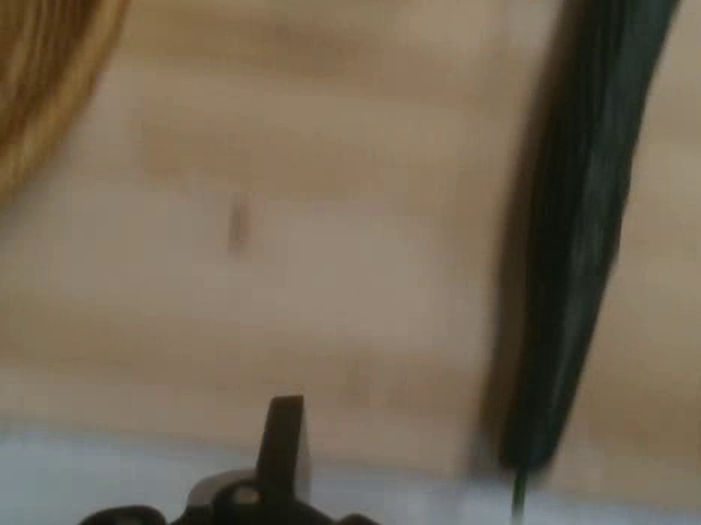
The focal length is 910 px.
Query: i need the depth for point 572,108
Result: I'd estimate 33.5 cm.
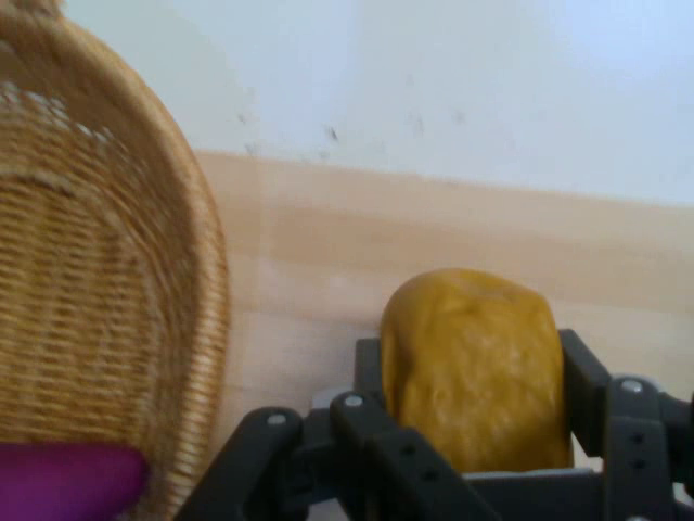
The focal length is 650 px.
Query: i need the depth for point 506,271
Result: I'd estimate 27.8 cm.
